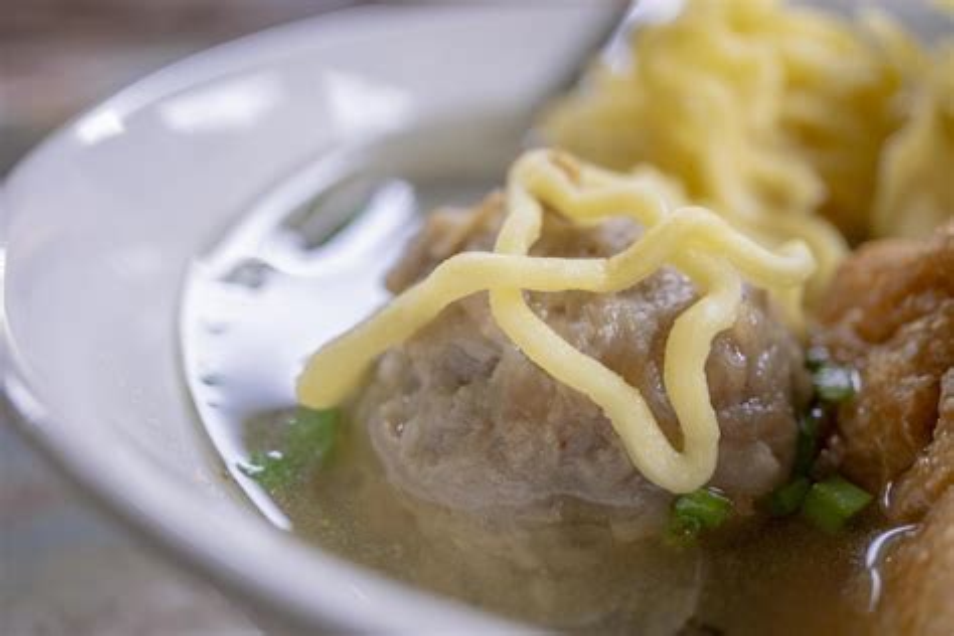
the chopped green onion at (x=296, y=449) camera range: 19.5 cm
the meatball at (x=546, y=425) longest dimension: 3.9 cm
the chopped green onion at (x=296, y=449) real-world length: 1.0 cm
